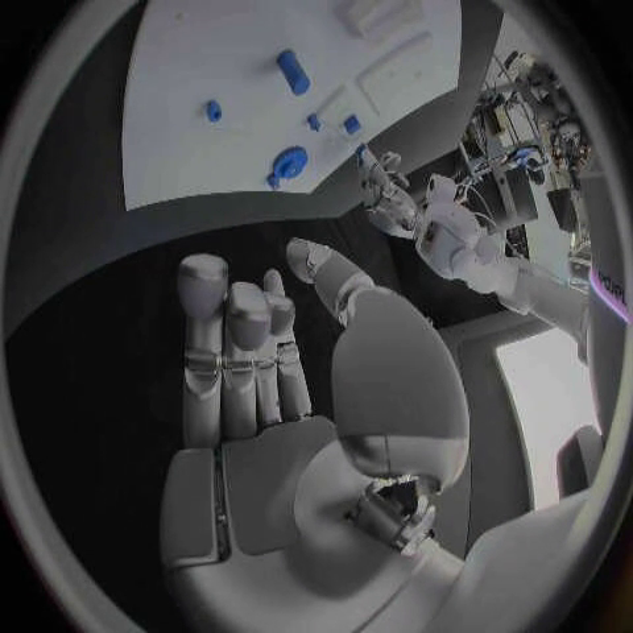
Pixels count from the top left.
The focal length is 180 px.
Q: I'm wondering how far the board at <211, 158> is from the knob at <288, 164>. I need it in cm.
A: 11.8 cm
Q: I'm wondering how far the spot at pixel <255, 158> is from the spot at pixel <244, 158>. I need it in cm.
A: 1.7 cm
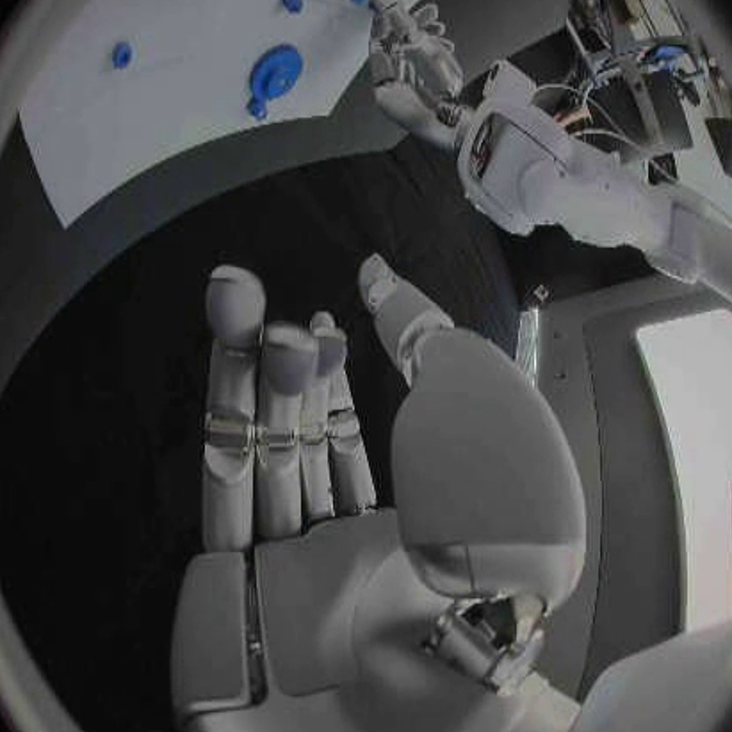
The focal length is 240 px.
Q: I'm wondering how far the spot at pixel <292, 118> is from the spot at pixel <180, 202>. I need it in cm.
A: 18.4 cm
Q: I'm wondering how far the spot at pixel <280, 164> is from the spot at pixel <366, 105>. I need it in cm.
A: 18.4 cm
